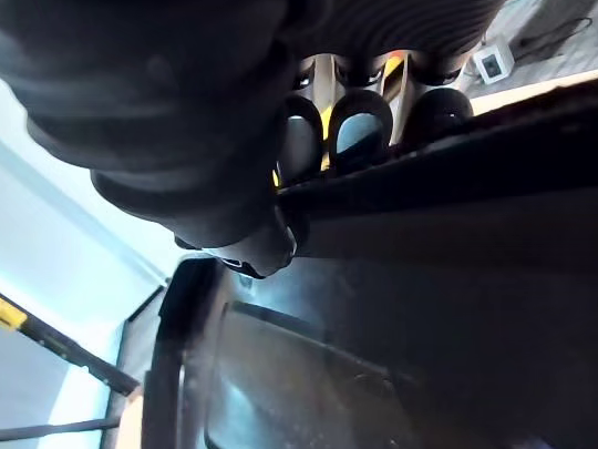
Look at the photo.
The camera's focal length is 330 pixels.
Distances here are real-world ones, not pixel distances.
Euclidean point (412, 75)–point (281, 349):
4.3 in
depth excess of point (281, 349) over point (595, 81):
2.5 in
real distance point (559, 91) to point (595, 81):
0.3 in
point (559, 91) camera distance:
2.9 in
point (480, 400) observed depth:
3.4 in
